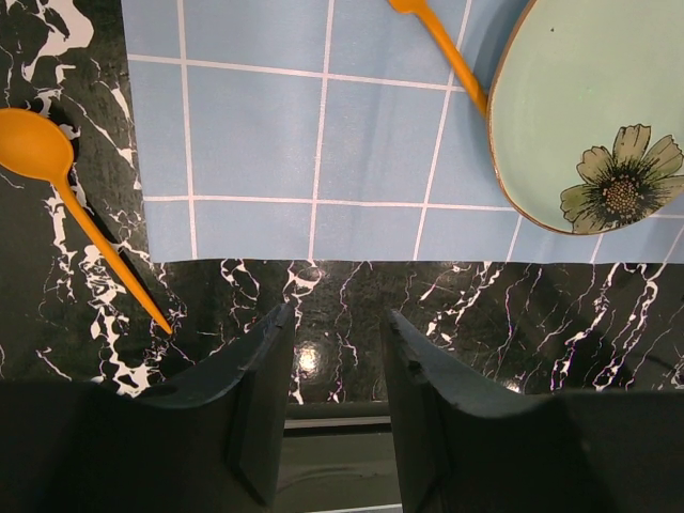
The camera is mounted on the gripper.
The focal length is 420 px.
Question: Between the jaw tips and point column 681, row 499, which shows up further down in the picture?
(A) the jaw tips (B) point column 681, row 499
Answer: B

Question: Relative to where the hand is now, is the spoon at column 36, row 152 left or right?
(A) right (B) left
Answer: B

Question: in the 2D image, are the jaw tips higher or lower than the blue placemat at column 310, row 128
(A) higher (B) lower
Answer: B

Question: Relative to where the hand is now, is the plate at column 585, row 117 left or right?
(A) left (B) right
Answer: B

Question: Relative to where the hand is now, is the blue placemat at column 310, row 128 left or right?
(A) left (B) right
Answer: A

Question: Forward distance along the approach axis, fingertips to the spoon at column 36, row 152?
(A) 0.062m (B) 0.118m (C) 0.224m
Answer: B

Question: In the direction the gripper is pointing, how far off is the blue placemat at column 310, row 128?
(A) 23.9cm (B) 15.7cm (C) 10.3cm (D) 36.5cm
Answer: B

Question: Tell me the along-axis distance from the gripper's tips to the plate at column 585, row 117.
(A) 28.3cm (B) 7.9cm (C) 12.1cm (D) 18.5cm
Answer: D

